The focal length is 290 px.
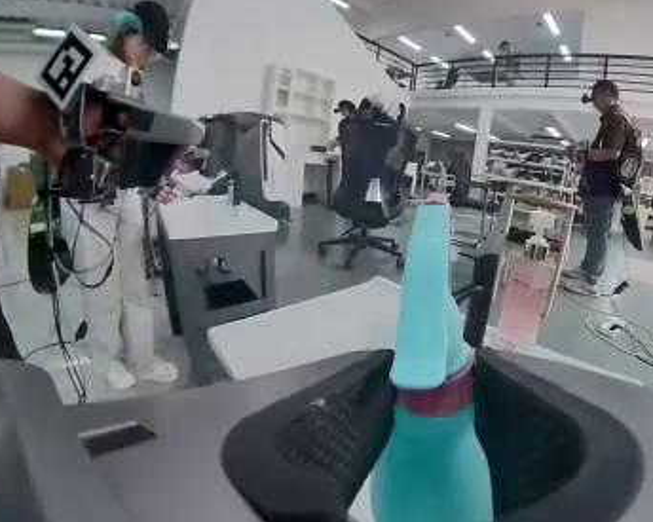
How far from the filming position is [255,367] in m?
0.47

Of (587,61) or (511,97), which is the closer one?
(587,61)

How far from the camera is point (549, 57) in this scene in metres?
4.27

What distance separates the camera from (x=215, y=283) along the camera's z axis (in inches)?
61.47

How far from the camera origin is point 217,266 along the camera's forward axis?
175.3cm

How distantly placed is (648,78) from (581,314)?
20.534 ft

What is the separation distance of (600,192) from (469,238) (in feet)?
6.00

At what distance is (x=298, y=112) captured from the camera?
4375 millimetres

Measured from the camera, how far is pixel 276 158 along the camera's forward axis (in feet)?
10.59

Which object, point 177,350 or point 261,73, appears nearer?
point 177,350

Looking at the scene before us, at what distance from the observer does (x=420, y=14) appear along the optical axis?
6.56m

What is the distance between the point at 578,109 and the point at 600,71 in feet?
3.55

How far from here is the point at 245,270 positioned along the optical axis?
1.72 m

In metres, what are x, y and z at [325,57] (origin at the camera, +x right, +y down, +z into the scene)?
(-0.228, -3.347, 4.217)

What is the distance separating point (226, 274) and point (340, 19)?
15.916 ft

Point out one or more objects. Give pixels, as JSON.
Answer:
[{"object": "teal spray bottle", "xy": [433, 481]}]

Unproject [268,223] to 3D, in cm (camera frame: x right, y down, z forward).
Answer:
(-26.4, -16.5, 134.8)

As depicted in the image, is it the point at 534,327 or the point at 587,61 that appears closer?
the point at 534,327
